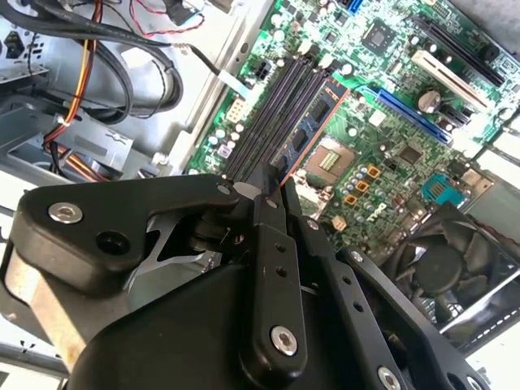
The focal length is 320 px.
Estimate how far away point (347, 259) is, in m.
0.112
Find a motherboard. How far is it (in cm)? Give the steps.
Pixel: (374, 99)
Edges: (250, 54), (477, 168)
Apparent span = sqrt((477 - 250)^2 + (168 - 54)^2) = 254 px
Real span: about 24.2 cm
Depth = focal length * real span / apparent span = 320 * 24.2 / 254 = 30.5 cm
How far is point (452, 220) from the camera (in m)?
0.275
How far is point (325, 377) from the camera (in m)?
0.066
